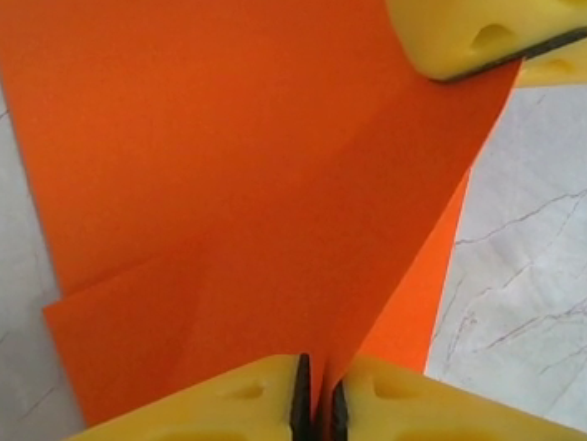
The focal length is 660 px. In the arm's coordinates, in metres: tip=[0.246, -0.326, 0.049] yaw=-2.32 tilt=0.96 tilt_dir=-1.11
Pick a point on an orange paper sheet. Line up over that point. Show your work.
Orange paper sheet: at (243, 162)
Where the gripper would land: (238, 401)
Offset right in the picture ~ -0.003 m
Offset up in the picture ~ 0.045 m
Picture right, in the arm's axes = (cos(yaw), sin(yaw)) = (cos(-2.32), sin(-2.32)) = (-0.681, -0.732)
Picture up, in the arm's axes = (-sin(yaw), cos(yaw)) = (0.732, -0.681)
Move = offset right * picture right + offset up * picture up = -0.003 * (-0.681, -0.732) + 0.045 * (0.732, -0.681) = (0.035, -0.028) m
New position = tip + move = (0.246, -0.326) + (0.035, -0.028) = (0.281, -0.354) m
Distance to move = sqrt(0.035**2 + (-0.028)**2) = 0.045 m
Already lined up (within 0.02 m)? 0.045 >= 0.02, so no
